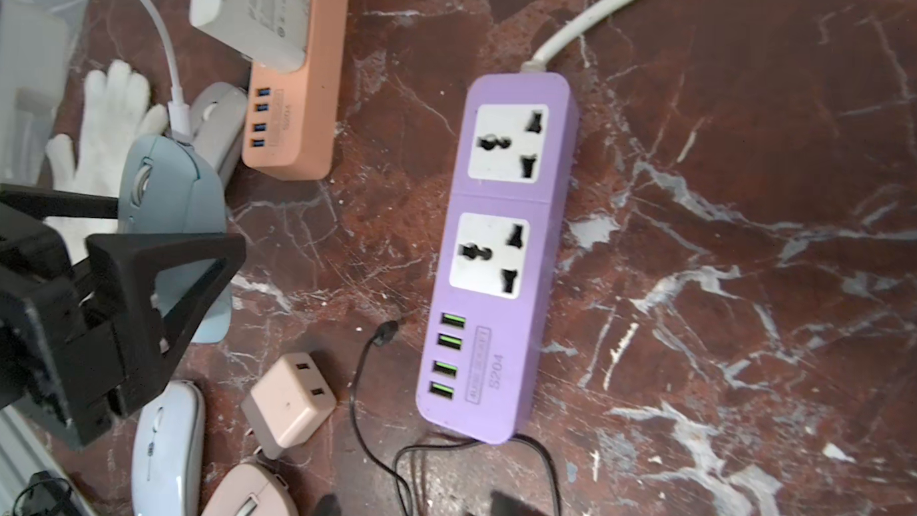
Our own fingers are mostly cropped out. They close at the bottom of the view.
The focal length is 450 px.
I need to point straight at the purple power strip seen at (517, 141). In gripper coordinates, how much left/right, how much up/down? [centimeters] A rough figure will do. 5 centimeters to the right, 4 centimeters up
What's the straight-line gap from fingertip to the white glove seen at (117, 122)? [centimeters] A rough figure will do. 44 centimeters
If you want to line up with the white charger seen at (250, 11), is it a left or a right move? Left
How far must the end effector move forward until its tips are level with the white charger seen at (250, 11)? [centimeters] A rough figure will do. 20 centimeters
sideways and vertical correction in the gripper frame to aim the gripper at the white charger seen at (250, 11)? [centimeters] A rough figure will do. 9 centimeters to the left, 9 centimeters up
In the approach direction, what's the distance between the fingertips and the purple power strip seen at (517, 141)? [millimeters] 147 millimeters
